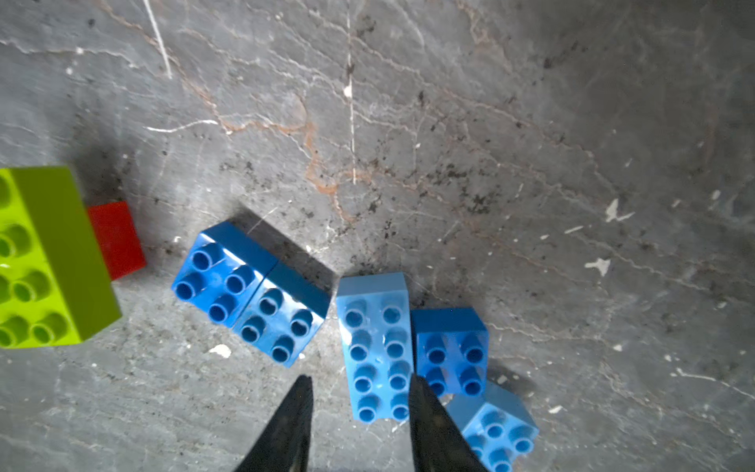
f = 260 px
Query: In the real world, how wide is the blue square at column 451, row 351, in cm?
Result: 3 centimeters.
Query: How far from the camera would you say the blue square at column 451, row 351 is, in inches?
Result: 5 inches.
